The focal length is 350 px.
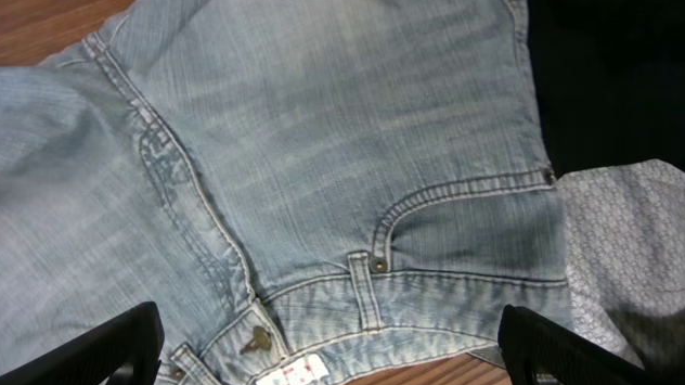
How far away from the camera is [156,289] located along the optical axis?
24.2 cm

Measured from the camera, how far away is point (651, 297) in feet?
0.805

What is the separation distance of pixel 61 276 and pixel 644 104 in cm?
41.2

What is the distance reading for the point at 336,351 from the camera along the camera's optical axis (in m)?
0.246

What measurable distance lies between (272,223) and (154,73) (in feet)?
0.454

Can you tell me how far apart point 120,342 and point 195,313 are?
0.602 feet

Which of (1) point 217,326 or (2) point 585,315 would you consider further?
(1) point 217,326

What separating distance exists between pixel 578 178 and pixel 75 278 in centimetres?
35.4

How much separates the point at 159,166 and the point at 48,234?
8.8 centimetres

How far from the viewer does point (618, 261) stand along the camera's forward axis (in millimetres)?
246

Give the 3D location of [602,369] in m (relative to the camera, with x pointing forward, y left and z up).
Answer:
(0.062, -0.046, -0.031)

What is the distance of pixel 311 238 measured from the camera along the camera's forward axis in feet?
0.796

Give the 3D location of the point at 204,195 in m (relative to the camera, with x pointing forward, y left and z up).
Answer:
(0.248, 0.098, -0.002)

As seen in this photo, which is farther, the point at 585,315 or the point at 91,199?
the point at 91,199

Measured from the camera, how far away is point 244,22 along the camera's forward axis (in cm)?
25.8

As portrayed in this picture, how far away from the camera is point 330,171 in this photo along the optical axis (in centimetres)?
23.7

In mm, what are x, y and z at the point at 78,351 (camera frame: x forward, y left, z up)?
(65, 49, -30)

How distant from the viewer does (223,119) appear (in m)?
0.252

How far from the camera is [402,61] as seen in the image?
0.221 meters
